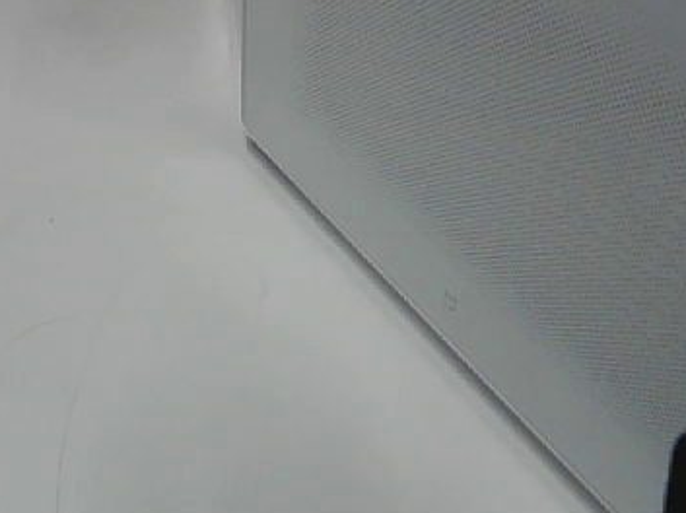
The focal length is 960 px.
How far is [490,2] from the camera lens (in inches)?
13.49

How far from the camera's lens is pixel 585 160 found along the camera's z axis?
33.3 cm

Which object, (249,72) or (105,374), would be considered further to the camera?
(249,72)

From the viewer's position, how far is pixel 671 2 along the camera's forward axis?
11.12 inches

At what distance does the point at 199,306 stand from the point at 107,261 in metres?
0.055

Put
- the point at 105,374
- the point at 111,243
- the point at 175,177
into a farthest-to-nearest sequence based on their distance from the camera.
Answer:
the point at 175,177 → the point at 111,243 → the point at 105,374

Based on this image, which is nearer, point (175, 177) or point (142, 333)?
point (142, 333)

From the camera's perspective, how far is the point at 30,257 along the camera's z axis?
47.7 centimetres

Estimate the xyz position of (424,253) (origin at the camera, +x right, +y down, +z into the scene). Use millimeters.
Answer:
(37, -1, 440)

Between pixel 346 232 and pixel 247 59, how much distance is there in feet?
0.348

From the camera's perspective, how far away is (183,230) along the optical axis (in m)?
0.498

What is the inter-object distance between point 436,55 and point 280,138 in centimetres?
15.2

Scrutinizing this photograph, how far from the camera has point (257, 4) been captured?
0.477 meters

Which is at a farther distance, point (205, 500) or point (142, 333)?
point (142, 333)

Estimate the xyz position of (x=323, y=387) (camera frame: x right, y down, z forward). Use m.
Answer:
(-0.009, 0.060, 0.437)

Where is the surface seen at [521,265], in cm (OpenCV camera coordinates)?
(7.0, 0.4, 38.4)

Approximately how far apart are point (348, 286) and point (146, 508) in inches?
6.02

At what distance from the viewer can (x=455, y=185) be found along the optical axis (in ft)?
1.312

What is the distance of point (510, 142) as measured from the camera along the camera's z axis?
14.22 inches

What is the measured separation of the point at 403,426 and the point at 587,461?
7.9 centimetres

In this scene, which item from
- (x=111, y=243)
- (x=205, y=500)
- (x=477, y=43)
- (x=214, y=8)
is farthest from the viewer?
(x=214, y=8)

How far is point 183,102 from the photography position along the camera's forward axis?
57.0 cm

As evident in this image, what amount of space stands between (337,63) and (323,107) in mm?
31
